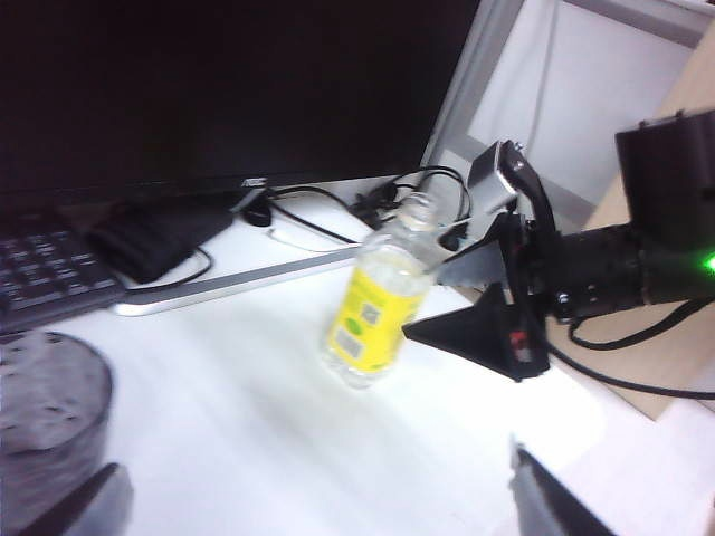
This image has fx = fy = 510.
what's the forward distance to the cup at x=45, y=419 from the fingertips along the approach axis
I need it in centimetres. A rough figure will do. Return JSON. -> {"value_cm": 15}
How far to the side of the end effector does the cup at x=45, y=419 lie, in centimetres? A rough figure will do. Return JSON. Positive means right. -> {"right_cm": -18}
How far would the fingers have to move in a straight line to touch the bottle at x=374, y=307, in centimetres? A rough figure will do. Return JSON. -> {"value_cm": 27}
